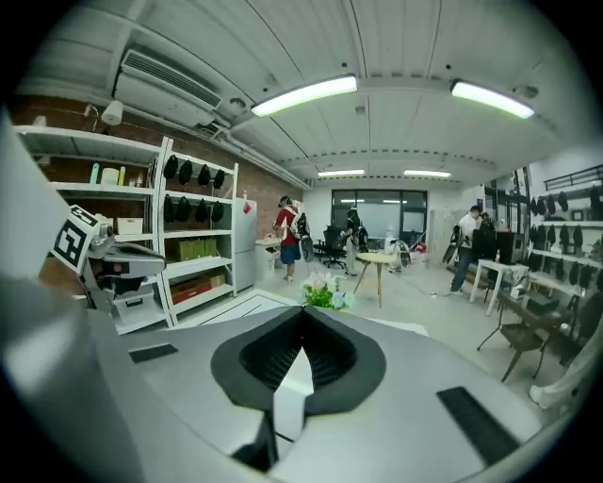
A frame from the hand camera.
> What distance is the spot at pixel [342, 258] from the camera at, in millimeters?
4504 mm
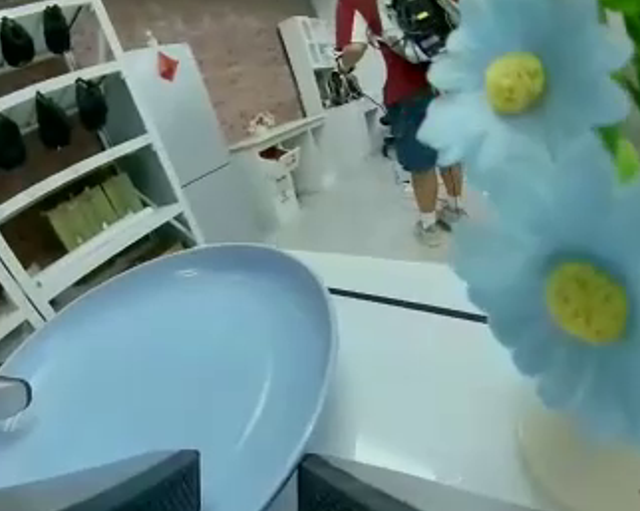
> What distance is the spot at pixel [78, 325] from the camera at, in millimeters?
211 mm
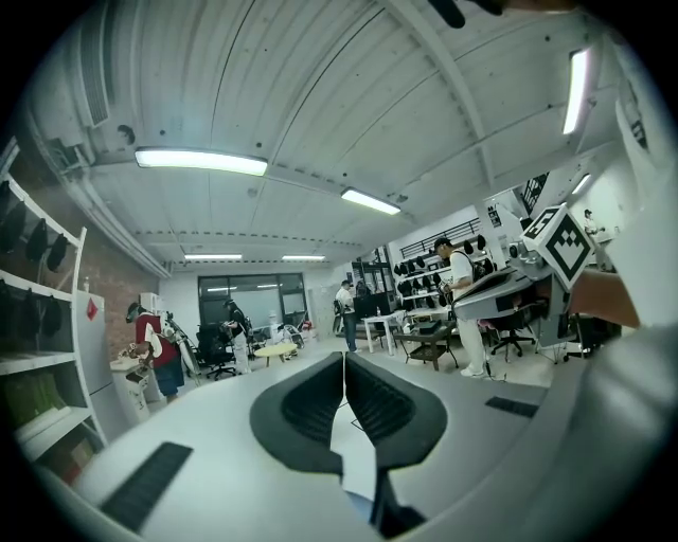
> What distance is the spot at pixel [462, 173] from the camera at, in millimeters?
2118 mm
